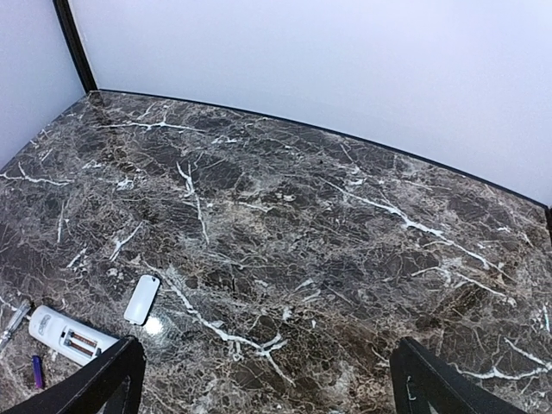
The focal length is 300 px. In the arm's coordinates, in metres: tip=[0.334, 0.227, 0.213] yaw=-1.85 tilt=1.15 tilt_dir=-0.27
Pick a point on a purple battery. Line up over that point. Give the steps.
Purple battery: pixel (37, 370)
Spot straight below the gripper: (272, 397)
Error right in the picture ≈ -0.280 m
Error up in the picture ≈ -0.014 m, ignoring height (the point only appears above the landing spot because of the viewpoint)
Picture right, in the arm's axes = (cos(yaw), sin(yaw)) = (cos(-1.85), sin(-1.85)) = (-0.276, -0.961)
Picture up, in the arm's axes = (-sin(yaw), cos(yaw)) = (0.961, -0.276)
Move = error right × picture right + error up × picture up = -0.280 × (-0.276, -0.961) + (-0.014) × (0.961, -0.276) = (0.064, 0.273) m
Target = tip + move = (0.334, 0.227) + (0.064, 0.273) = (0.398, 0.500) m
Distance to move = √(0.064² + 0.273²) = 0.280 m
Lined up to begin with (within 0.02 m)? 0.280 ≥ 0.02, so no
